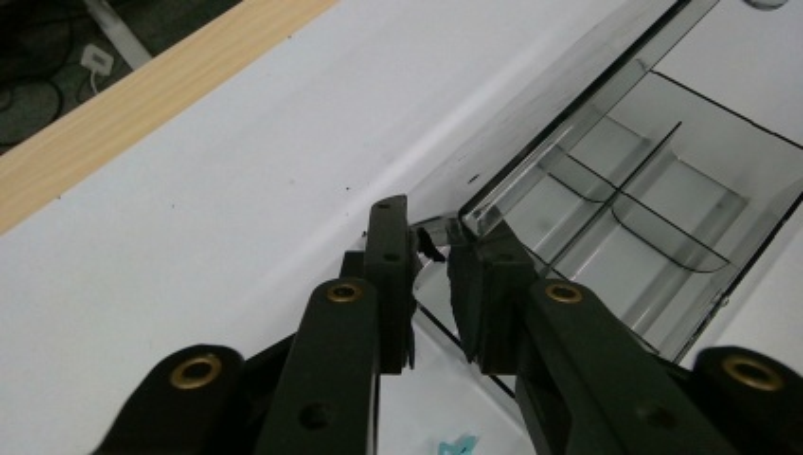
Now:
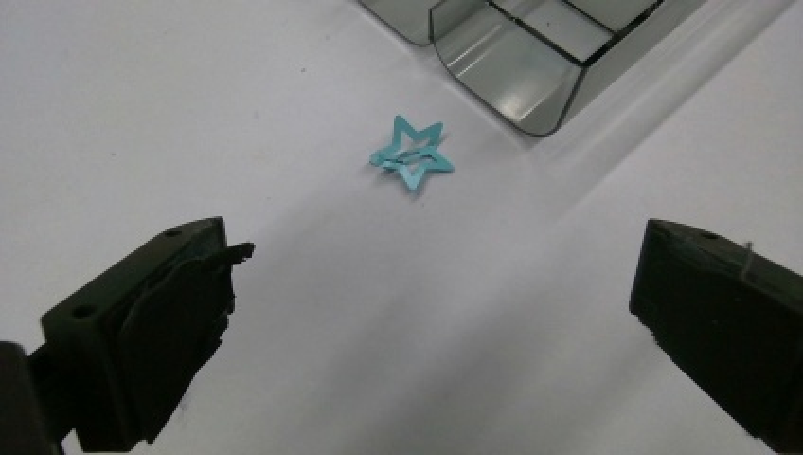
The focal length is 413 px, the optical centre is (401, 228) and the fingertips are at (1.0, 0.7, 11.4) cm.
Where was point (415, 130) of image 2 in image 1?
[450, 444]
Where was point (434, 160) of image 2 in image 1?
out of view
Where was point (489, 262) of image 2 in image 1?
out of view
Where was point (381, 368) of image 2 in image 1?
out of view
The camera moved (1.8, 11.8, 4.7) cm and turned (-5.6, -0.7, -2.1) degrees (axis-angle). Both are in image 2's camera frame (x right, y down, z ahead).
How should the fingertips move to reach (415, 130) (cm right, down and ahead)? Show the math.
Match in image 1: (450, 444)
Lens distortion: small
With the camera's turn undone = (450, 444) rotated by (5.6, 0.7, 2.1) degrees = (446, 397)
Shift in y = 397 - 130 = 267 px
Pixels from centre = 397 - 228 = 169 px
Depth = (focal length * move down - pixels from centre * move ahead) / shift = (413 * 11.8 - 169 * 4.7) / 267 = (4873.4 - 794.3) / 267 = 4079.1 / 267 = 15.3 cm
Right of the camera = (x - centre x) * depth / focal length = (415 - 401) * 15.3 / 413 = 0.5 cm
Down from the camera = (y - centre y) * depth / focal length = (130 - 228) * 15.3 / 413 = -3.6 cm
From the fingertips = (right, down, depth) - fingertips = (0.5, -3.6, 15.3) - (1.0, 0.7, 11.4) = (-0.5, -4.3, 3.9) cm
Between the fingers? no
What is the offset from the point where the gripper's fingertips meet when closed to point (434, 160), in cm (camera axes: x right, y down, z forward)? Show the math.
Match in image 1: out of view, so can't triangulate
Depth by eye ~ 15.4 cm
Right of the camera = (x - centre x) * depth / focal length = (434 - 401) * 15.4 / 413 = 1.2 cm
Down from the camera = (y - centre y) * depth / focal length = (160 - 228) * 15.4 / 413 = -2.5 cm
From the fingertips = (right, down, depth) - fingertips = (1.2, -2.5, 15.4) - (1.0, 0.7, 11.4) = (0.2, -3.2, 4.0) cm
Between the fingers? no
